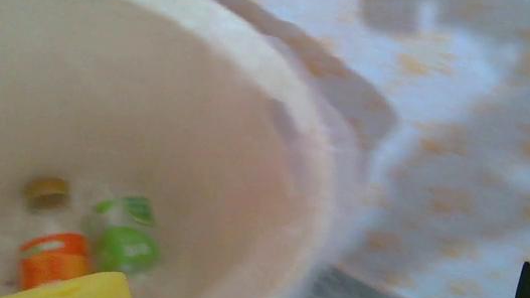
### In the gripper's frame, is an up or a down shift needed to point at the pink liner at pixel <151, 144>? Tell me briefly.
The gripper should go down.

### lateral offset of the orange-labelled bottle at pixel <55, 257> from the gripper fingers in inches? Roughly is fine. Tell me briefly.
Just about 10 inches left.

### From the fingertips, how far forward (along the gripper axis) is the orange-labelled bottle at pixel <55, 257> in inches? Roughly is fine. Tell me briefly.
About 8 inches.

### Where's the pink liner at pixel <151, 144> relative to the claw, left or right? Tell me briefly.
Left, as far as I can tell.

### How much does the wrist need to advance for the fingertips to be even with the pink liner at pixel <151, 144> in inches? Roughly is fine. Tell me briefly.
11 inches or so.

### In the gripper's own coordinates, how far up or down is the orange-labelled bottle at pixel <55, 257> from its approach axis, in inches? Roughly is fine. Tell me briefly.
It's 8 inches down in the gripper's frame.

